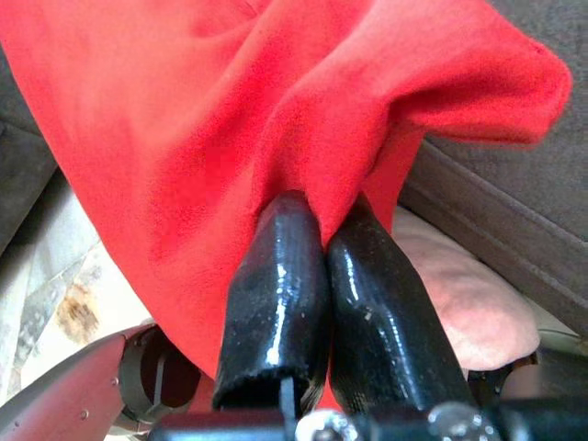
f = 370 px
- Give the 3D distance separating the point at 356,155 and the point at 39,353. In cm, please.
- 113.0 cm
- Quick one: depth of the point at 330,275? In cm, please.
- 6.3 cm
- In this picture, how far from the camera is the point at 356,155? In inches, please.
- 2.7 in
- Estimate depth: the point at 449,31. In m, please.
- 0.065 m
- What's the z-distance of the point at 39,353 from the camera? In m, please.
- 0.920 m
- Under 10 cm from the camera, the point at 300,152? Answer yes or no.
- Yes
